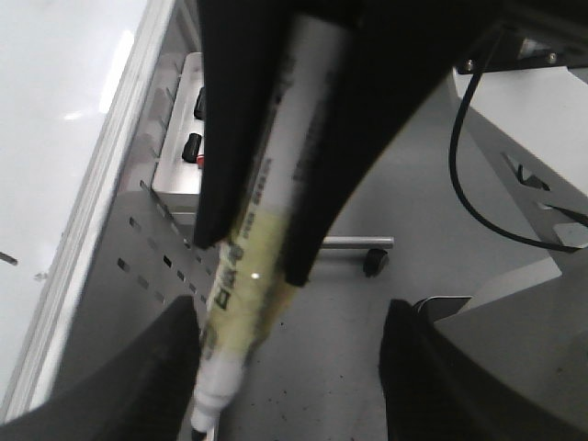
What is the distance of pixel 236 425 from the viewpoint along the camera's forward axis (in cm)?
101.5

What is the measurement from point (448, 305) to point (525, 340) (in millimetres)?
391

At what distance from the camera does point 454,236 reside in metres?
1.199

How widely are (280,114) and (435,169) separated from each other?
4.212 feet

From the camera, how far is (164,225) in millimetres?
484

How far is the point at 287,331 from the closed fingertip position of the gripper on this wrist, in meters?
1.039

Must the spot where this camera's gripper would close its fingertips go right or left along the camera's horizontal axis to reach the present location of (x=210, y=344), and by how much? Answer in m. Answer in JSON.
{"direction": "left", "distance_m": 0.022}

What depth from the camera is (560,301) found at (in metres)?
0.567

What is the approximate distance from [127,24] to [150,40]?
1.9 cm

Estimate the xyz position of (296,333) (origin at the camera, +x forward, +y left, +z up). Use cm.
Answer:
(110.9, -0.4, -32.2)

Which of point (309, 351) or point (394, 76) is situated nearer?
point (394, 76)

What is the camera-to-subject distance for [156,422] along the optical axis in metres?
0.078

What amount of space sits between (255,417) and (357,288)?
38.2 cm

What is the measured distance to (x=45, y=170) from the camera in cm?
26.4

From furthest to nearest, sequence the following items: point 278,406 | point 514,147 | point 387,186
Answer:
point 387,186 > point 278,406 > point 514,147

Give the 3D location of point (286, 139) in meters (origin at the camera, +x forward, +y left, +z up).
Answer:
(0.102, 0.002, 0.014)

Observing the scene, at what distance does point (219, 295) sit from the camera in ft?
0.396

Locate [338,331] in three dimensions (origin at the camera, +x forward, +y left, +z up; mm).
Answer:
(1101, -107, -312)

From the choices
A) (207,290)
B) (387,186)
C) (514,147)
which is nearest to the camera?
(514,147)

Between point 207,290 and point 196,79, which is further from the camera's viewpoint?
point 207,290

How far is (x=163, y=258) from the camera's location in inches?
18.86

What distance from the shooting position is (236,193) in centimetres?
11.0

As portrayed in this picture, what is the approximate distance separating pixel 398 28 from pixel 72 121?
0.254m

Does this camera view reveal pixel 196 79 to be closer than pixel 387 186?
Yes

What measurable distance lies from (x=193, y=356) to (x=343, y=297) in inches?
42.19

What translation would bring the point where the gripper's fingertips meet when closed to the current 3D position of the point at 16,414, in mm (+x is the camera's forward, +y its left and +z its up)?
(95, 129, -66)

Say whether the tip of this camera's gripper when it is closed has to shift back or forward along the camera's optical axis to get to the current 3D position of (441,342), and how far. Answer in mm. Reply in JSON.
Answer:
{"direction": "back", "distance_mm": 24}
